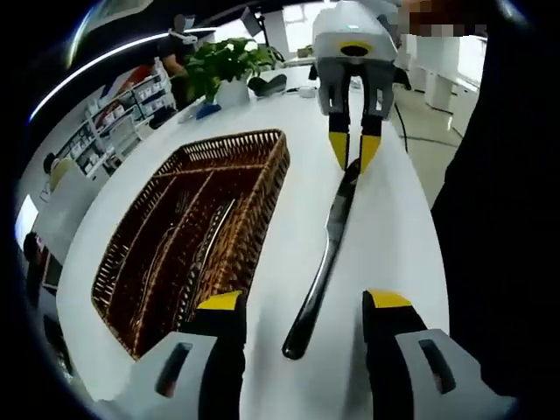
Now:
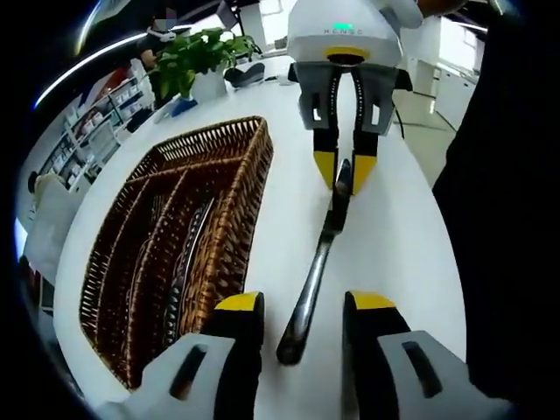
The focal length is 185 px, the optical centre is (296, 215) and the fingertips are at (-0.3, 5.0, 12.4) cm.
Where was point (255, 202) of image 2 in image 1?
[271, 204]
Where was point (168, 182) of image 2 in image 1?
[194, 180]
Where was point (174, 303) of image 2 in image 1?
[189, 284]
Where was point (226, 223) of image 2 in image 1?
[245, 218]
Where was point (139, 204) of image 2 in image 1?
[165, 197]
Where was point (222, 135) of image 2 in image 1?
[245, 143]
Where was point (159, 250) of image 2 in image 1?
[184, 237]
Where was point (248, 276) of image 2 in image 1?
[258, 265]
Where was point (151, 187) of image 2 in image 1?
[177, 183]
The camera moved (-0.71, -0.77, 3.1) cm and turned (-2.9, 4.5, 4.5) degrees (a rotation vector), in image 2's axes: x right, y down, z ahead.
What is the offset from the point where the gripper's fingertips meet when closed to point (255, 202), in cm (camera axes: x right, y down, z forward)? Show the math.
In image 1: (271, 204)
Lens distortion: small
Corrected for the turn = (271, 204) rotated by (2.9, -4.5, -4.5) degrees = (255, 197)
Shift in y = 197 - 202 = -5 px, too small to triangulate
Estimated depth ≈ 18.8 cm
Right of the camera = (x - centre x) * depth / focal length = (255 - 296) * 18.8 / 185 = -4.2 cm
Down from the camera = (y - centre y) * depth / focal length = (202 - 215) * 18.8 / 185 = -1.3 cm
From the fingertips = (right, down, depth) - fingertips = (-4.2, -1.3, 18.8) - (-0.3, 5.0, 12.4) = (-3.9, -6.3, 6.4) cm
Between the fingers? no
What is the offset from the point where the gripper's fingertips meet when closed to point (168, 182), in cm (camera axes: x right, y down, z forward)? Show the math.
In image 1: (194, 180)
Lens distortion: too large to triangulate
Estimated depth ≈ 20.5 cm
Right of the camera ≈ -17.5 cm
Down from the camera ≈ -4.5 cm
From the fingertips = (right, down, depth) - fingertips = (-17.5, -4.5, 20.5) - (-0.3, 5.0, 12.4) = (-17.2, -9.5, 8.1) cm
Between the fingers? no
